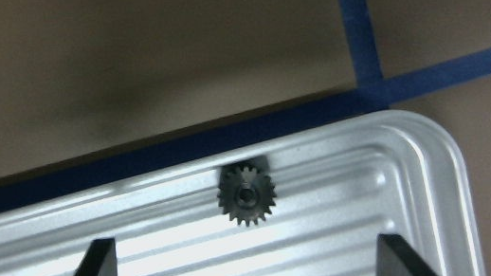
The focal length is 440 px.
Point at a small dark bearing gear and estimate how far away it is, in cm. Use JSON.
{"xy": [245, 195], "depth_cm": 16.1}
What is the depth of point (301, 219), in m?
0.172
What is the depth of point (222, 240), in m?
0.173
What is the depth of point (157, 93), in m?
0.166
